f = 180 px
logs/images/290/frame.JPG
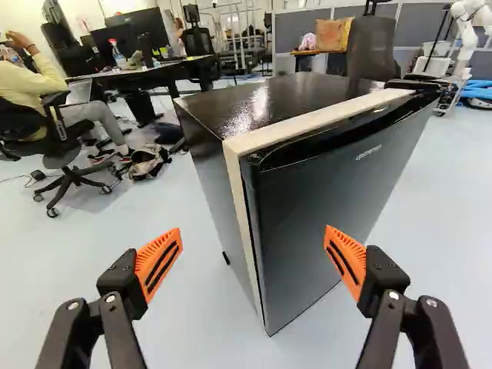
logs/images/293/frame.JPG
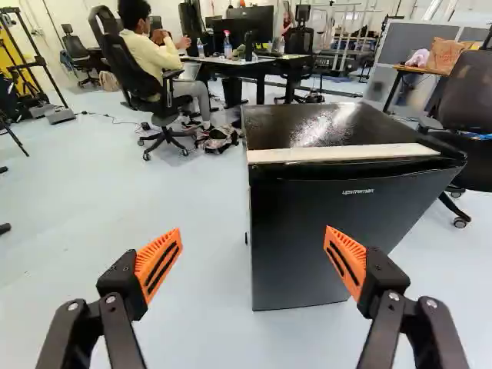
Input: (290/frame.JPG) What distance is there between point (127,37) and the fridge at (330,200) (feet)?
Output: 7.5 feet
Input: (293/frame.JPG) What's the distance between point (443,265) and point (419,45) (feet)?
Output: 9.3 feet
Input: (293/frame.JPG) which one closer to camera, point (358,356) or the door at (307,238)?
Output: the door at (307,238)
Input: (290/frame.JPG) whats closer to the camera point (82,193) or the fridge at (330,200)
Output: the fridge at (330,200)
